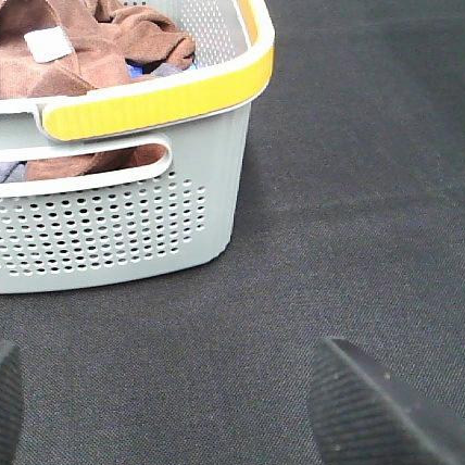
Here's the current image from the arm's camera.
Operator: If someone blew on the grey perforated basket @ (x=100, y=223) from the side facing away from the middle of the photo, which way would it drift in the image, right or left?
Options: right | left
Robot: right
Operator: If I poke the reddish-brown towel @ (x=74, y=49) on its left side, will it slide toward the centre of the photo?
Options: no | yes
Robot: yes
